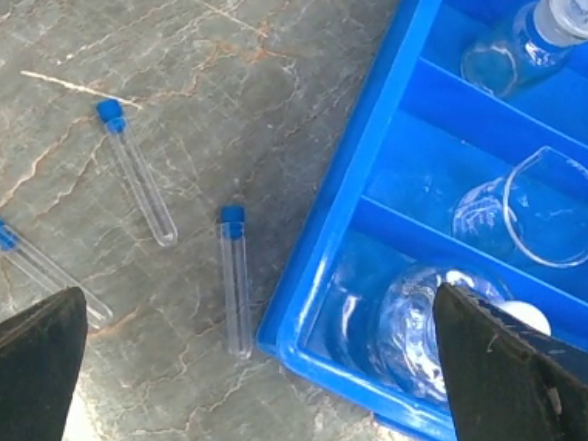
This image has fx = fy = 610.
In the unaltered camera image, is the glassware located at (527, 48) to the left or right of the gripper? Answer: right
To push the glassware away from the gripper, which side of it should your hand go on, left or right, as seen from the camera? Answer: left
